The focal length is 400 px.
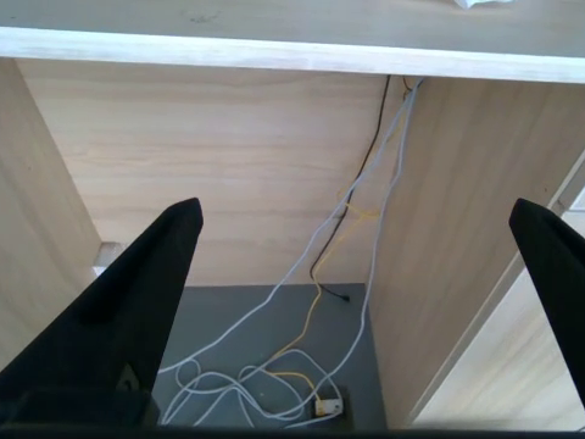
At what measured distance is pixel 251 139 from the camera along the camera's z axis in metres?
0.912

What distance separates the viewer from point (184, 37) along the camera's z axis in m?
0.265

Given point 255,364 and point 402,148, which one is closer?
point 402,148

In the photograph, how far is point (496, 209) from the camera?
1.691ft

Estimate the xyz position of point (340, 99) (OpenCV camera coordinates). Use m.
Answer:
(0.101, -0.248, 0.837)

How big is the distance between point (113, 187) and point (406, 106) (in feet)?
2.317

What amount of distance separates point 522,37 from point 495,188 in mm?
262

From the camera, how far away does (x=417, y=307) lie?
2.642 feet

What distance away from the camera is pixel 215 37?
266 millimetres

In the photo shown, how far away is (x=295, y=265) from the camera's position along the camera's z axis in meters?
1.228

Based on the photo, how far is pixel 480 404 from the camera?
0.775 meters

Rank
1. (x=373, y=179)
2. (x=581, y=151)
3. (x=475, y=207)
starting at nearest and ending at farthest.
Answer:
(x=581, y=151) → (x=475, y=207) → (x=373, y=179)

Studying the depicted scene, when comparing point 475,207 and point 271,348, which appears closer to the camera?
point 475,207

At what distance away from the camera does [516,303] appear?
0.519 meters

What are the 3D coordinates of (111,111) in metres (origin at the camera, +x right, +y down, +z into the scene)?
(-0.368, -0.220, 0.863)

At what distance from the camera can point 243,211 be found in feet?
3.509

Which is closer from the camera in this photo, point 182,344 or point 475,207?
point 475,207

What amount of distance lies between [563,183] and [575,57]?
164 mm

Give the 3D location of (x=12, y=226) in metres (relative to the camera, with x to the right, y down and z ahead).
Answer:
(-0.517, 0.013, 0.794)

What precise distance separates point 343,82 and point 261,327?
736 millimetres

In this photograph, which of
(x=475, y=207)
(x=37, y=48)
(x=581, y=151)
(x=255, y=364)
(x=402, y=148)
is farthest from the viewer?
(x=255, y=364)

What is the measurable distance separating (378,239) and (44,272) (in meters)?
0.792

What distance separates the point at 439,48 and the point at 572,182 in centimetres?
23.1
